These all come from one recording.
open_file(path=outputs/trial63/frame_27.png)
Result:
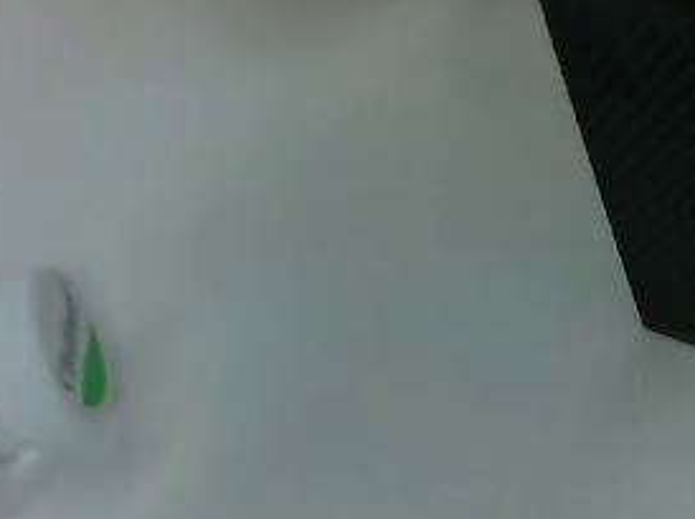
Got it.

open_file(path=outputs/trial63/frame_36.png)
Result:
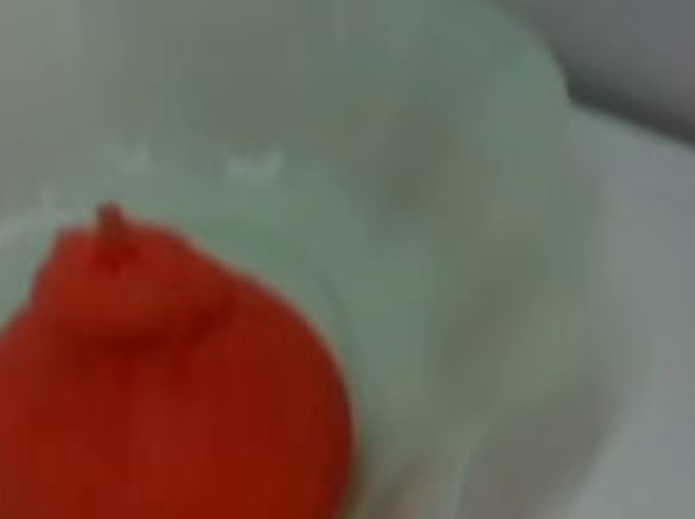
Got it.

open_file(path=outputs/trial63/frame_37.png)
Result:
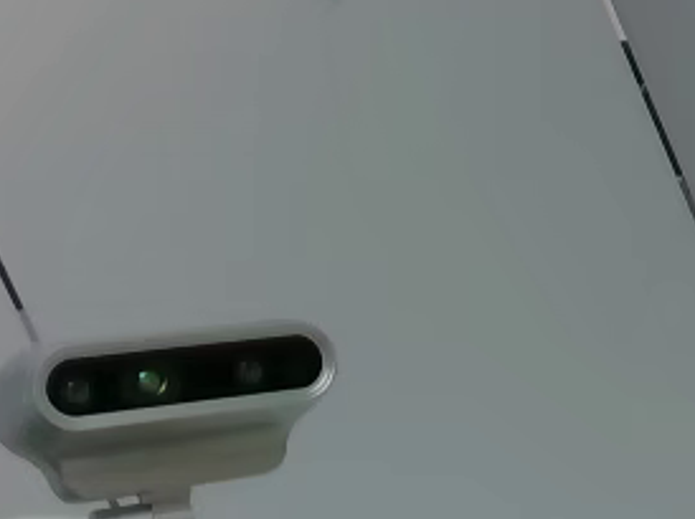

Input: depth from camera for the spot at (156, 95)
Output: Roughly 867 millimetres
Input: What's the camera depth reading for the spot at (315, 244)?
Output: Roughly 888 millimetres
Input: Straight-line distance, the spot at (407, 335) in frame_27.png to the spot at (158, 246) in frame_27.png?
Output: Roughly 60 millimetres
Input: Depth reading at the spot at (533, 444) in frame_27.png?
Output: Roughly 272 millimetres
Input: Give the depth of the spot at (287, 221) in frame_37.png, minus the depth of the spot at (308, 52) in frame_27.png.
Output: 551 millimetres
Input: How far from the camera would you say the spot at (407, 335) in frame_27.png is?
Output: Roughly 291 millimetres
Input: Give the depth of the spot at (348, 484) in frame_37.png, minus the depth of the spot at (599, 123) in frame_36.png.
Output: 479 millimetres
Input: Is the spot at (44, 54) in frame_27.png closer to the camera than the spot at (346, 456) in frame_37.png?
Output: Yes
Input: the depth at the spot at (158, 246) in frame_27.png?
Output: Roughly 319 millimetres
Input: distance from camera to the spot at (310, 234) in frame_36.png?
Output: Roughly 406 millimetres
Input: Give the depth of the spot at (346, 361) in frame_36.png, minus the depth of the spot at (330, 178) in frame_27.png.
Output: 66 millimetres
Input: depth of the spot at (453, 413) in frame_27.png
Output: Roughly 280 millimetres
